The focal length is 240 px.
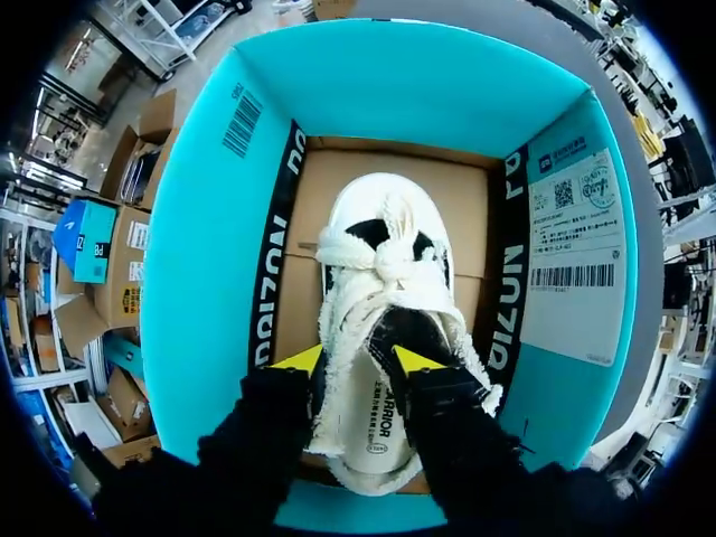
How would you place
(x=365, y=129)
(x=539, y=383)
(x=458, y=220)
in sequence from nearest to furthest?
(x=539, y=383)
(x=365, y=129)
(x=458, y=220)

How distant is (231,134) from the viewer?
10.4 cm

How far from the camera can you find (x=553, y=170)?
4.21 inches

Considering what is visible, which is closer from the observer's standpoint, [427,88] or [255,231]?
[427,88]

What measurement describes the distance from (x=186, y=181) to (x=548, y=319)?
214 mm

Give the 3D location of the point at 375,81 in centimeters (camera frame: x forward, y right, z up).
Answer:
(11.3, 0.9, 11.1)

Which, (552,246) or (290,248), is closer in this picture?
(552,246)

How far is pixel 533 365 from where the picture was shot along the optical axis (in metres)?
0.117

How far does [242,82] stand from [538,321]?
23.7cm

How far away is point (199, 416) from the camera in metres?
0.094

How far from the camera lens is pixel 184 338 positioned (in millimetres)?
91

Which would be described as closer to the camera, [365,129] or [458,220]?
[365,129]

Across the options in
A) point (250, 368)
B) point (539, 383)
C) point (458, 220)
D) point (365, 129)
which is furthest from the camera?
point (458, 220)

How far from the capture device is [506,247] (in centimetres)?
16.8

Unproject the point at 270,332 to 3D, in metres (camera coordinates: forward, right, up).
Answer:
(0.173, -0.071, -0.056)

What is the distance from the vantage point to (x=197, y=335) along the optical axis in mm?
101

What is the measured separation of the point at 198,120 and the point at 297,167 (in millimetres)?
106

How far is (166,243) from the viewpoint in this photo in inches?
3.11

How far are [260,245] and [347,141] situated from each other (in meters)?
0.121

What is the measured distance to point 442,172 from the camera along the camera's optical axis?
0.201m

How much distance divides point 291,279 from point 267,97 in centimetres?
15.2

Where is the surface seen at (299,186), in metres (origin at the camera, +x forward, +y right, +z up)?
(0.213, -0.058, 0.073)

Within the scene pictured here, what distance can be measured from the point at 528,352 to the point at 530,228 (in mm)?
87
